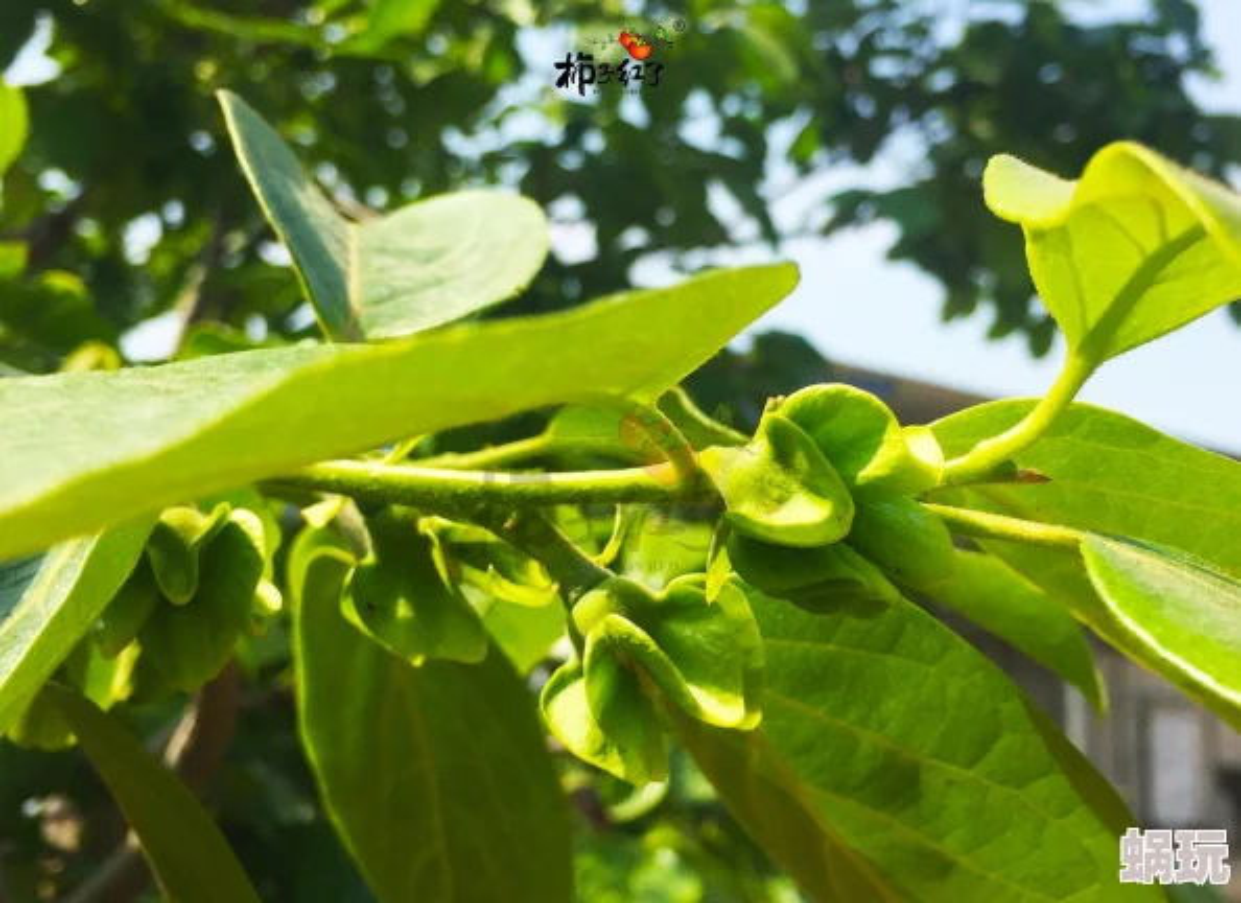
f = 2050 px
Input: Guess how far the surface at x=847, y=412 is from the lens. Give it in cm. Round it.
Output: 19
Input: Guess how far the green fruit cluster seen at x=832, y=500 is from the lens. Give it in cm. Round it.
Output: 18
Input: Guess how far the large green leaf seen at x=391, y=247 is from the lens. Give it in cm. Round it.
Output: 29
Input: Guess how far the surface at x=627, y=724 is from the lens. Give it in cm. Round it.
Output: 20
